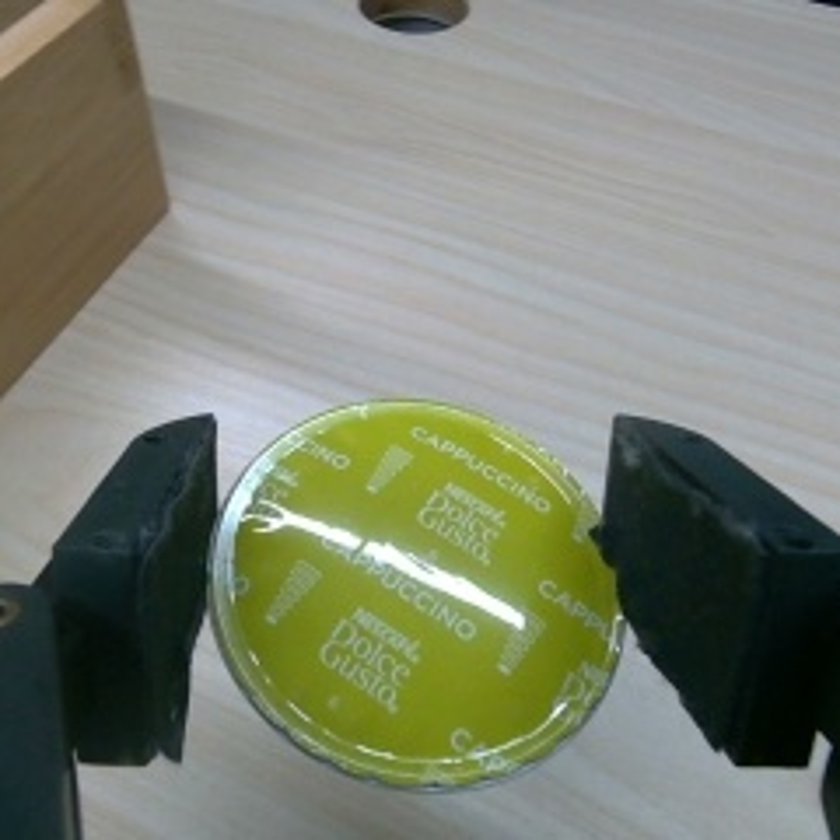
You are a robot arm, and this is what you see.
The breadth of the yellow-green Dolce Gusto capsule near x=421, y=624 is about 0.045m.
